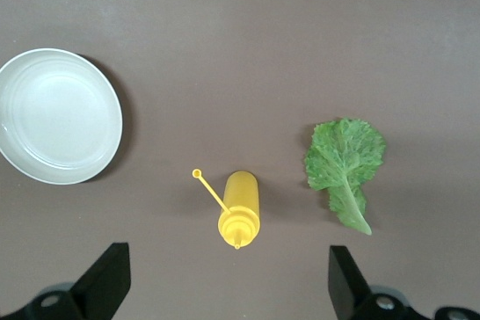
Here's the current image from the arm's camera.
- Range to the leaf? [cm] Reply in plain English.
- 49.1 centimeters from the camera.
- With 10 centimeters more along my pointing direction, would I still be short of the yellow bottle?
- yes
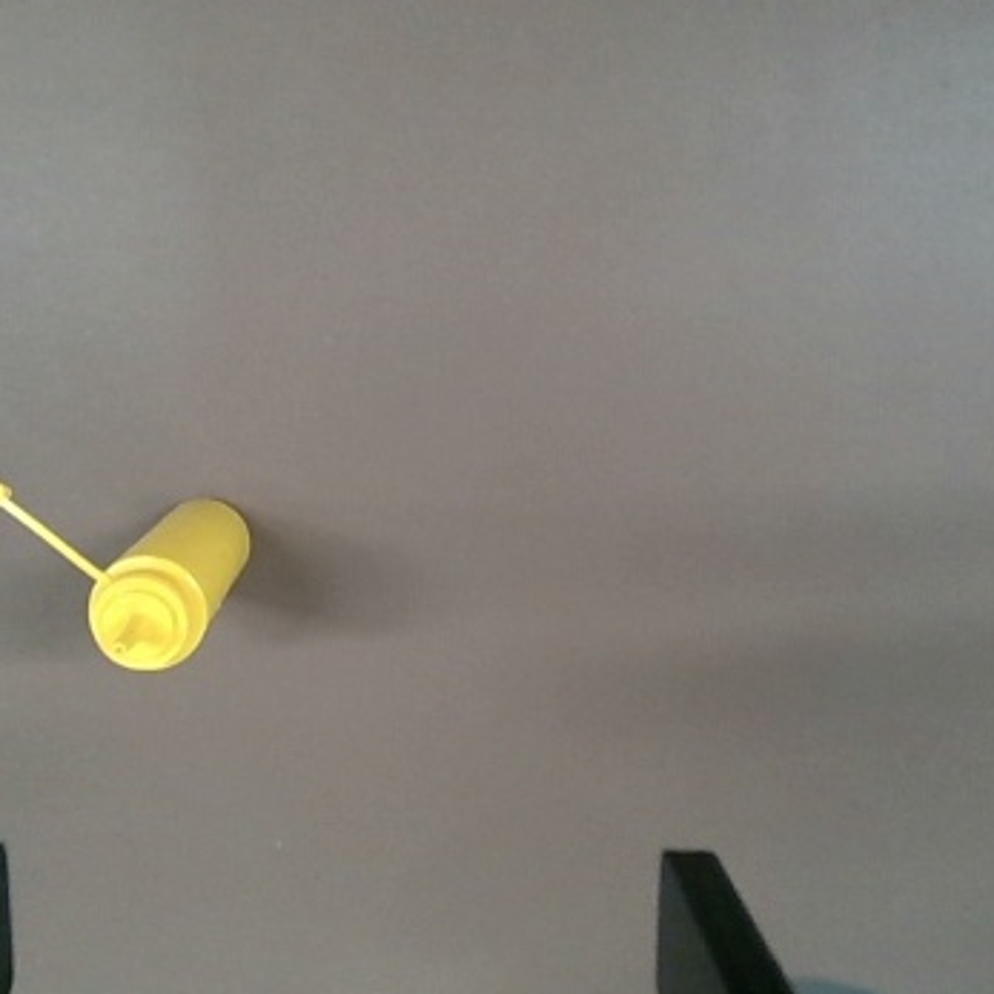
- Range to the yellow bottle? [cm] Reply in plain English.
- 43.0 centimeters from the camera.
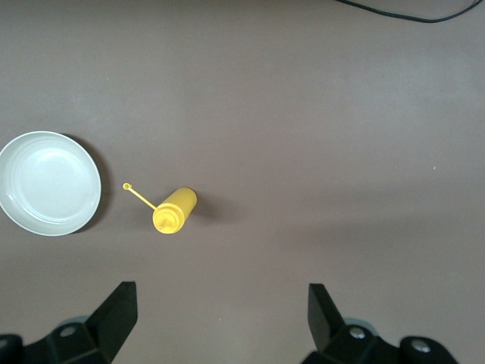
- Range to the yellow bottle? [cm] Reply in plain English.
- 42.4 centimeters from the camera.
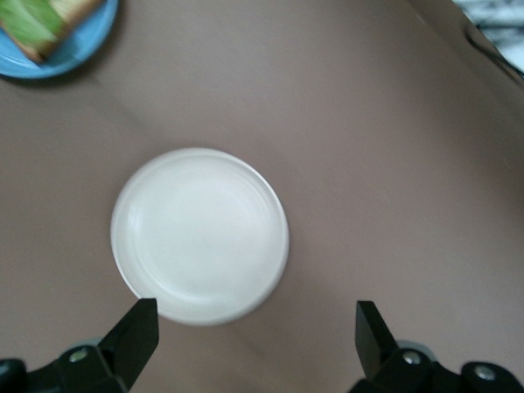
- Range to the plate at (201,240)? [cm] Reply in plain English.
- 40.7 centimeters from the camera.
